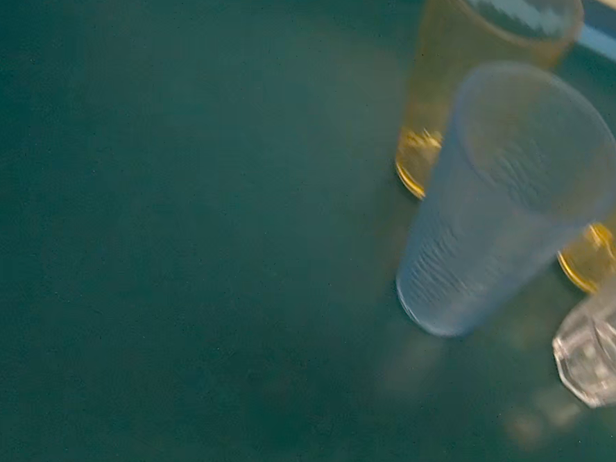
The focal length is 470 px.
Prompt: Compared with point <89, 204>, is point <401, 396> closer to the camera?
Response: yes

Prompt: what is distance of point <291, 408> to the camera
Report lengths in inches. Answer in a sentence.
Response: Its depth is about 10.3 inches.

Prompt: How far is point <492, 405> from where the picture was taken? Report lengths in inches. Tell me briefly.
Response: Roughly 10.5 inches from the viewpoint.

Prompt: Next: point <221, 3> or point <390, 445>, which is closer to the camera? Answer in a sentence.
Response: That would be point <390, 445>.

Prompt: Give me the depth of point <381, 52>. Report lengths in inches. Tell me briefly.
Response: 16.3 inches.

